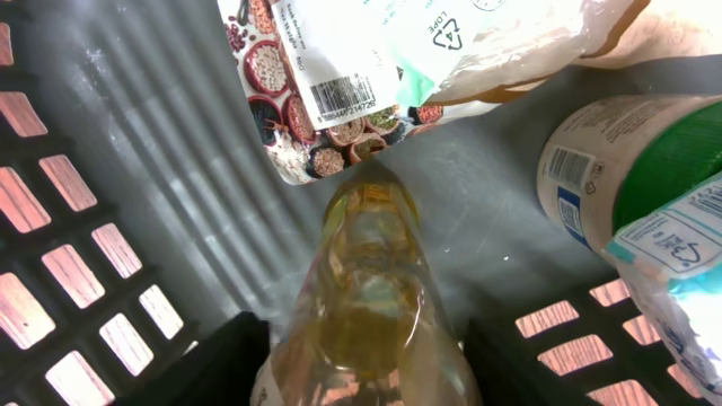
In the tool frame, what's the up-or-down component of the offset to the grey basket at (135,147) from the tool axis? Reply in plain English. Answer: Jog 2cm up.
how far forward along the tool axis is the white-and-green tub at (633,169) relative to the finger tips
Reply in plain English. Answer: 3cm more.
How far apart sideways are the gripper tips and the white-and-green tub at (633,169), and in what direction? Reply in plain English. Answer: About 8cm right, I think.
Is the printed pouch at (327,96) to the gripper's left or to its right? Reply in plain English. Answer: The printed pouch at (327,96)? left.
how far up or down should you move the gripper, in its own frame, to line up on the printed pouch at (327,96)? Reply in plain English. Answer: It's 5cm up.
